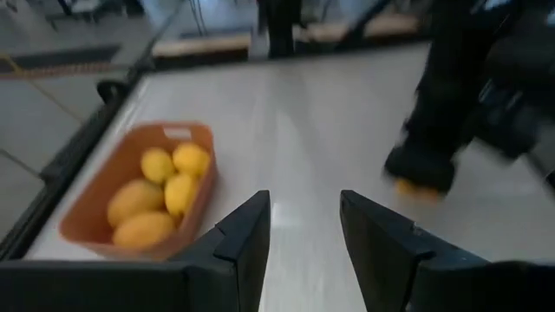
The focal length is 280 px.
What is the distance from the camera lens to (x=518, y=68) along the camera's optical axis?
0.208 metres

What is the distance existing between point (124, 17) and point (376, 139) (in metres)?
4.378

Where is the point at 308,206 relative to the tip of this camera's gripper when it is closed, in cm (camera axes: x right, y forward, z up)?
(3.0, 28.7, -4.9)

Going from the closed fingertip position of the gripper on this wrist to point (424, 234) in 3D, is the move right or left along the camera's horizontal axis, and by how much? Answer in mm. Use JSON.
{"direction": "right", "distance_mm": 26}

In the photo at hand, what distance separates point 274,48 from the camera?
0.675 metres

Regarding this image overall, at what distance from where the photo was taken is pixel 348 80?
0.598 m

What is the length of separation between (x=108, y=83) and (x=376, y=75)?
0.616m

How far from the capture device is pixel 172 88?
65.8 cm

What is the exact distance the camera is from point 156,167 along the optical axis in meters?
0.419

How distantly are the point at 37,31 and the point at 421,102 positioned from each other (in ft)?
16.725

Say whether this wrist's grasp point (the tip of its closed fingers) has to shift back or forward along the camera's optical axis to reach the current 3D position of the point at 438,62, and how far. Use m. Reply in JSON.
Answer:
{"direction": "forward", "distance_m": 0.153}

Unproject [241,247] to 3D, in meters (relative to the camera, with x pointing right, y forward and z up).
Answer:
(-0.009, 0.064, -0.020)

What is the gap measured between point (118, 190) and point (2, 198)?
6.344 ft

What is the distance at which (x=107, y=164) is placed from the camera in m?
0.393

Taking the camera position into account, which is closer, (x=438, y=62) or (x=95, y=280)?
(x=95, y=280)

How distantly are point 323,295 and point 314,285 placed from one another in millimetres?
15

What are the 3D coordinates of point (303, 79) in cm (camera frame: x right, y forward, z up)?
(5.3, 61.9, 17.5)

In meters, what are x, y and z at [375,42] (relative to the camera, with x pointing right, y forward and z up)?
(0.230, 0.669, 0.278)

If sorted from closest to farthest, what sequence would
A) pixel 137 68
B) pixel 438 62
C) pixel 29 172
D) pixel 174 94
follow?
pixel 438 62, pixel 174 94, pixel 137 68, pixel 29 172

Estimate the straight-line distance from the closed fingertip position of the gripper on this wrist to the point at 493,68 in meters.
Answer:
0.217

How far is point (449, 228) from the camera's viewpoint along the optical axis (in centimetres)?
34.9

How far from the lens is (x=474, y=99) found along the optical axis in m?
0.261

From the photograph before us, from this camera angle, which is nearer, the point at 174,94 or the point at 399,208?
the point at 399,208

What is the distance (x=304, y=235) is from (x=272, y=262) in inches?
2.11

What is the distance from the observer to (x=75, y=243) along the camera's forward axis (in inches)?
11.93

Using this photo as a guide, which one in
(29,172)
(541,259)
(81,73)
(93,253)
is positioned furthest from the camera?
(81,73)
